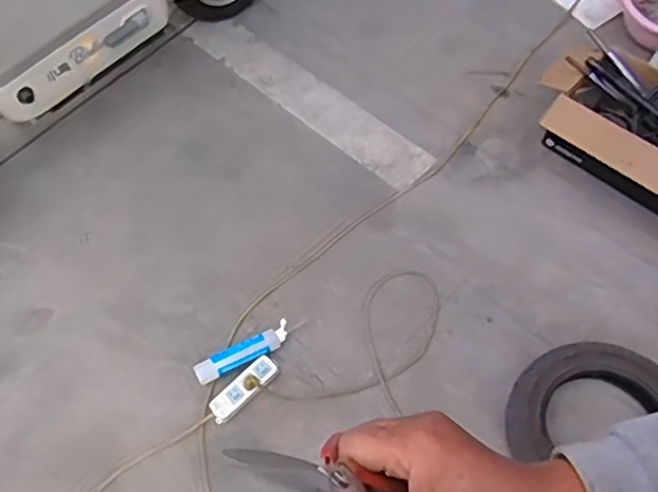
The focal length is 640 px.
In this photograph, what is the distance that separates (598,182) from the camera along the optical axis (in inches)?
68.36

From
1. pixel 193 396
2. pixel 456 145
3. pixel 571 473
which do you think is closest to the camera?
pixel 571 473

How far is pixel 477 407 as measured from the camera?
1416 millimetres

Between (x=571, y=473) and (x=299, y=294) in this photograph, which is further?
(x=299, y=294)

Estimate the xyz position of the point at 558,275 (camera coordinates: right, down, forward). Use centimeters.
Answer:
(57.2, 7.5, 162.2)

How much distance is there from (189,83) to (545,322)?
3.686 ft

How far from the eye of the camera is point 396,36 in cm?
200.9

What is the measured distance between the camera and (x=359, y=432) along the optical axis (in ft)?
1.19

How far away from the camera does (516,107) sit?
6.304 ft

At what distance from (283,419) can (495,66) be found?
1.25 m

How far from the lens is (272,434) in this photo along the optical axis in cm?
138.4

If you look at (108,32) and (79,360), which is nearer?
(79,360)

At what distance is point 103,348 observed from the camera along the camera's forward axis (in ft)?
4.80

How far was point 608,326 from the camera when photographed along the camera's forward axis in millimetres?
1559

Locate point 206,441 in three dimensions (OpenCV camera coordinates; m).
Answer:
(-0.269, 0.428, 1.376)

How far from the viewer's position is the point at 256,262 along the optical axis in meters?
1.58

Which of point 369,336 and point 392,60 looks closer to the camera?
point 369,336

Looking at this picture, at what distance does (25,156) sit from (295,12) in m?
0.96

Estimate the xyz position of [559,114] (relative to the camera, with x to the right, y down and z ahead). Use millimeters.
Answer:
(575, -327, 1636)

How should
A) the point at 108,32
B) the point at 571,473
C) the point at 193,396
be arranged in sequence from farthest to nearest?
the point at 108,32
the point at 193,396
the point at 571,473

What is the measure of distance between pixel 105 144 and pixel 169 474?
84.8 cm

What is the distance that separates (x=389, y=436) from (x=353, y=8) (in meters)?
1.93

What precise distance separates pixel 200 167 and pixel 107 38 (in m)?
0.40
